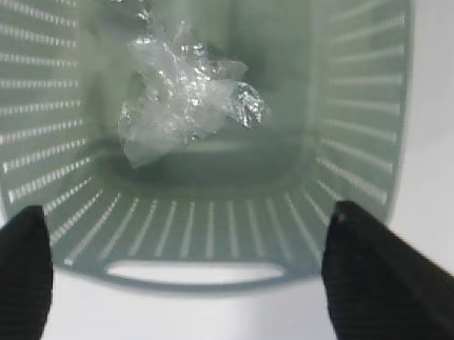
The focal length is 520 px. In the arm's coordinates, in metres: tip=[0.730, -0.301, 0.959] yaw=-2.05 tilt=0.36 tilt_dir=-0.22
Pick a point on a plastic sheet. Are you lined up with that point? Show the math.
Plastic sheet: at (182, 98)
Spot straight below the gripper: (206, 132)
Offset right in the image ≈ -0.012 m
Offset up in the image ≈ 0.019 m
Image right, in the arm's axes = (cos(yaw), sin(yaw)) = (cos(-2.05), sin(-2.05)) = (-0.461, -0.887)
Image up, in the arm's axes = (-sin(yaw), cos(yaw)) = (0.887, -0.461)
Move = offset right × image right + offset up × image up = -0.012 × (-0.461, -0.887) + 0.019 × (0.887, -0.461) = (0.022, 0.002) m
Goal = tip + move = (0.730, -0.301) + (0.022, 0.002) = (0.752, -0.299) m
Length of the move = √(0.022² + 0.002²) = 0.022 m
Lined up (within 0.02 m)? 0.022 ≥ 0.02, so no
